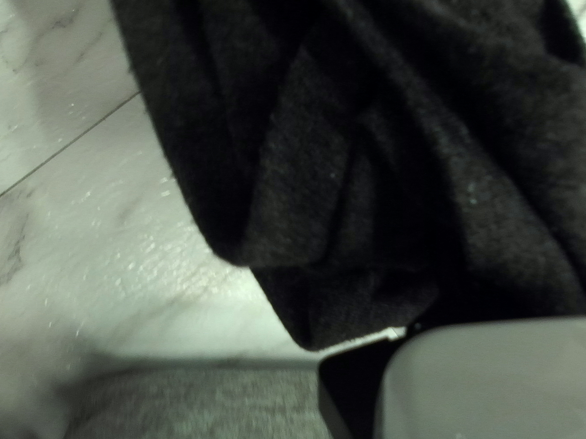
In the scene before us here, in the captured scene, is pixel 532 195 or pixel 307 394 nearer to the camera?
pixel 532 195

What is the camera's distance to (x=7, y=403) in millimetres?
320

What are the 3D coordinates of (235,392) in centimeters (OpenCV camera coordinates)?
(-3.5, 10.7, 27.5)

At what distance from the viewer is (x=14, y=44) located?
28.5cm

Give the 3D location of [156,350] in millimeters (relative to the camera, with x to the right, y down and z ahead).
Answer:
(-97, 94, 322)

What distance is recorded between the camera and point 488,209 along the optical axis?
9.9cm

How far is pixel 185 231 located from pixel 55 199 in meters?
0.084

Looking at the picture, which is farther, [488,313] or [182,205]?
[182,205]

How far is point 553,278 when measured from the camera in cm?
9.8

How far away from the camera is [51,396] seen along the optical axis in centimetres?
32.2

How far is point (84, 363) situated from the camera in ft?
1.049

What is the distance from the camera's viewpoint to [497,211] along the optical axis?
98mm

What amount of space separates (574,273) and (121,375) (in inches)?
12.14

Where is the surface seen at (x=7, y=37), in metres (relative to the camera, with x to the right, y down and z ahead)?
(-0.171, -0.110, 0.284)

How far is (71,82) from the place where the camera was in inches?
11.43

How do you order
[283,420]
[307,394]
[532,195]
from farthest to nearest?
[307,394] → [283,420] → [532,195]

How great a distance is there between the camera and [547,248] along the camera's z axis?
9.8 cm

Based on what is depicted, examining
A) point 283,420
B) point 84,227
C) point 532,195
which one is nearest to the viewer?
point 532,195

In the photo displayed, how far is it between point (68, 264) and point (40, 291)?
0.026 meters

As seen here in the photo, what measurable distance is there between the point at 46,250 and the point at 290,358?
0.183 meters

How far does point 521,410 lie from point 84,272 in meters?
0.302

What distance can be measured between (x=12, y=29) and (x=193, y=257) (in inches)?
6.89

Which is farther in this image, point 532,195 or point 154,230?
point 154,230
